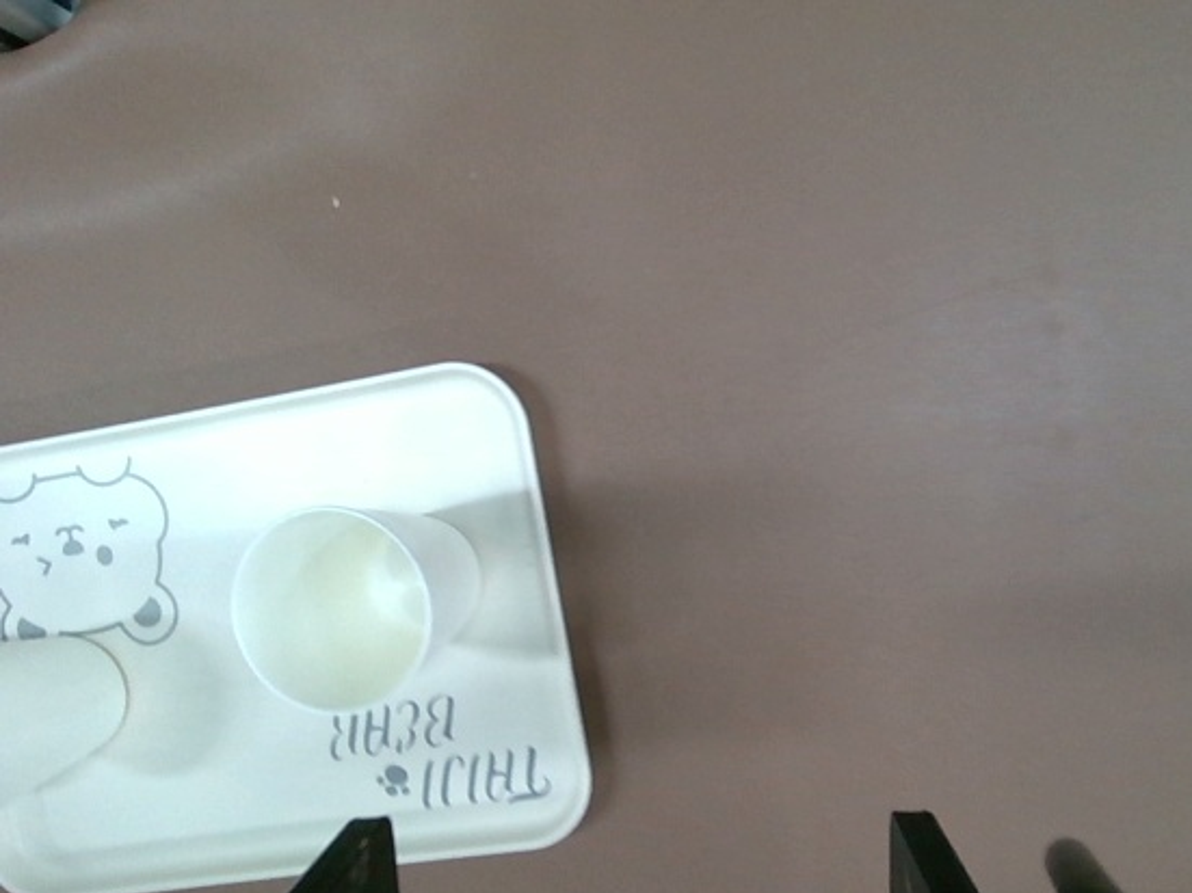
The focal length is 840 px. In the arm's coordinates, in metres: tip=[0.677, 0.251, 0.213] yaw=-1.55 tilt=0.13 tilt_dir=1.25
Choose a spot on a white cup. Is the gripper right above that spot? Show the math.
White cup: at (349, 595)
Where the gripper would land: (726, 621)
Gap right in the image ≈ -0.174 m
Gap up in the image ≈ 0.012 m
Image right, in the arm's axes = (cos(yaw), sin(yaw)) = (cos(-1.55), sin(-1.55)) = (0.021, -1.000)
Image up, in the arm's axes = (-sin(yaw), cos(yaw)) = (1.000, 0.021)
Move = gap right · image right + gap up · image up = -0.174 · (0.021, -1.000) + 0.012 · (1.000, 0.021) = (0.008, 0.174) m
Goal = tip + move = (0.677, 0.251) + (0.008, 0.174) = (0.685, 0.425) m
Distance to move = √(0.008² + 0.174²) = 0.174 m
Lined up (within 0.02 m)? 0.174 ≥ 0.02, so no
